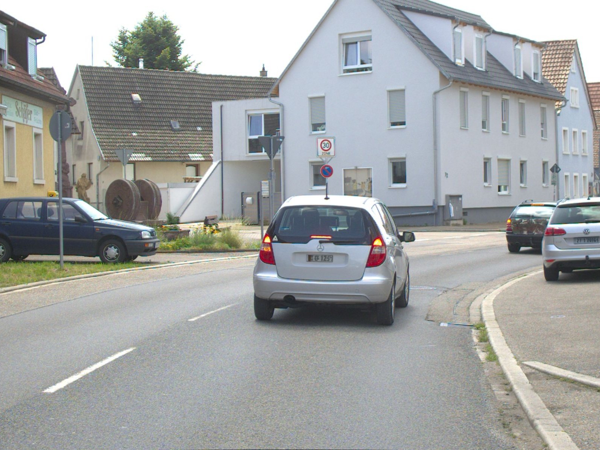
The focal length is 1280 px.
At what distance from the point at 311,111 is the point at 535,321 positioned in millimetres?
45212

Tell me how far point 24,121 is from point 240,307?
933 inches

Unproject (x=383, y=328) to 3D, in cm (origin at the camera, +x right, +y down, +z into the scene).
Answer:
(100, 124, 1553)

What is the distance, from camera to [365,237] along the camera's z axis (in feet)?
50.5

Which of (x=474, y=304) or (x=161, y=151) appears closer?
(x=474, y=304)

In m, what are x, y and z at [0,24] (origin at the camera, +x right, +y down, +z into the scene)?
(-9.03, -5.99, 38.56)

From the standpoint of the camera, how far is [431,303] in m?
19.0

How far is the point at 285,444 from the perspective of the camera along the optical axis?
808cm

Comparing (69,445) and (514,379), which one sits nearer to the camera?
(69,445)

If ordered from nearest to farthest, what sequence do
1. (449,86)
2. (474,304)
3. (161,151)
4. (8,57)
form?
(474,304), (8,57), (449,86), (161,151)

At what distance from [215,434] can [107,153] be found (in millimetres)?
69608

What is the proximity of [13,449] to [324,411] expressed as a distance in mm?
2531

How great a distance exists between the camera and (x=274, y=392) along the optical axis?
401 inches

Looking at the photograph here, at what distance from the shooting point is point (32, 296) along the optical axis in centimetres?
1898

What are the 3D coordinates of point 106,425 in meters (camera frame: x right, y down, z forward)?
(-1.31, 1.34, 8.68)

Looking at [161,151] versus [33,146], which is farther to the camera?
[161,151]

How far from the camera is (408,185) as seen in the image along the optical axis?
57.5m

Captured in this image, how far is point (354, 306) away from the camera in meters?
15.5

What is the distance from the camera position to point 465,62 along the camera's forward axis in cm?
5795

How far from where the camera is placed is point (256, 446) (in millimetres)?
8036

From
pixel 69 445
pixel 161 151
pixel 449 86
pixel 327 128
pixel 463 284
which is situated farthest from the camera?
pixel 161 151

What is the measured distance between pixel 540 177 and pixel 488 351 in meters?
53.7

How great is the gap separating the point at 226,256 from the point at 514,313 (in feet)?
45.5
